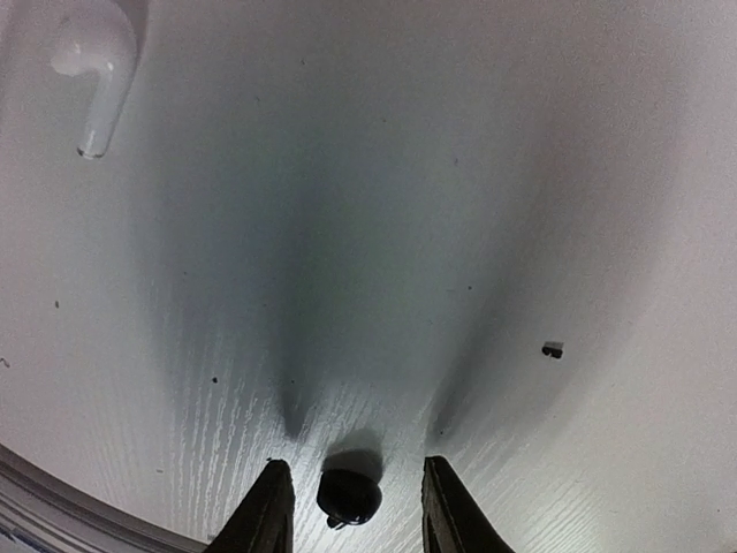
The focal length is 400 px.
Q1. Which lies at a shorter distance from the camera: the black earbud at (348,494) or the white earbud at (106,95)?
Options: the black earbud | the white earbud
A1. the white earbud

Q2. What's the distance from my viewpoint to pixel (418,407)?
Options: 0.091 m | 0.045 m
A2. 0.091 m

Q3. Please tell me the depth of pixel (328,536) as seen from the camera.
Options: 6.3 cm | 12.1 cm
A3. 12.1 cm

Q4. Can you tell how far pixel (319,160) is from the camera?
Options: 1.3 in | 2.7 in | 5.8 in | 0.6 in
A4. 2.7 in

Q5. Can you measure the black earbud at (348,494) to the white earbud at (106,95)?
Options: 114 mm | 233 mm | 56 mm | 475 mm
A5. 114 mm

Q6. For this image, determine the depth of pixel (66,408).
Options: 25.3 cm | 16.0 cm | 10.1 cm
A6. 10.1 cm

